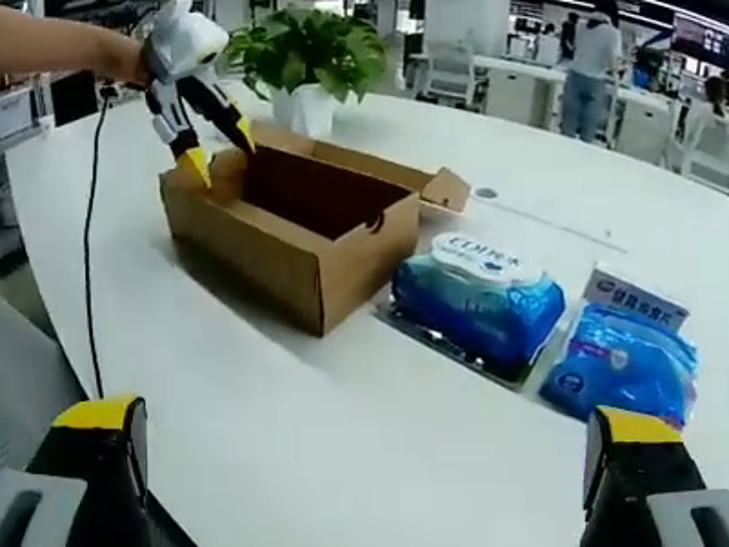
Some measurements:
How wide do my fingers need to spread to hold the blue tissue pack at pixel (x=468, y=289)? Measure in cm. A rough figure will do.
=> 10 cm
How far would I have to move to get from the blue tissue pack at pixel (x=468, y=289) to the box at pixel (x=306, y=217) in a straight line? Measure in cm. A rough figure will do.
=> 26 cm
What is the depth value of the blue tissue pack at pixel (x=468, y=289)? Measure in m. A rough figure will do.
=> 0.31 m
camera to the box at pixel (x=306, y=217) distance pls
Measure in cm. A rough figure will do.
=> 50 cm
